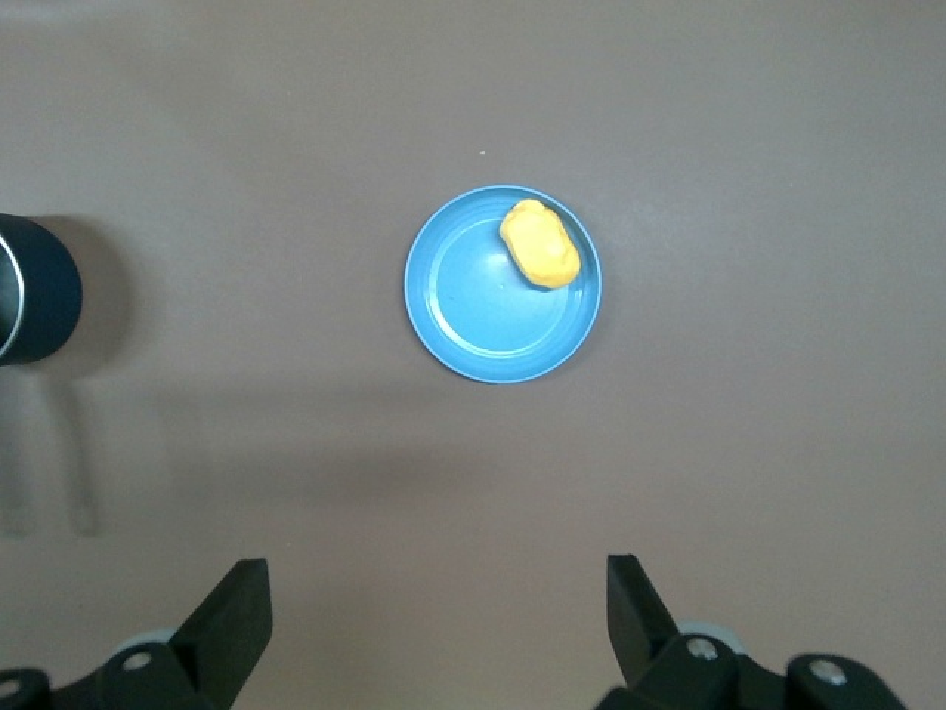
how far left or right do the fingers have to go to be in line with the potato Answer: 7.4 centimetres to the right
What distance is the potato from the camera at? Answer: 54.8 centimetres
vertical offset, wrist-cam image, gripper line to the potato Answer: 12.2 centimetres up
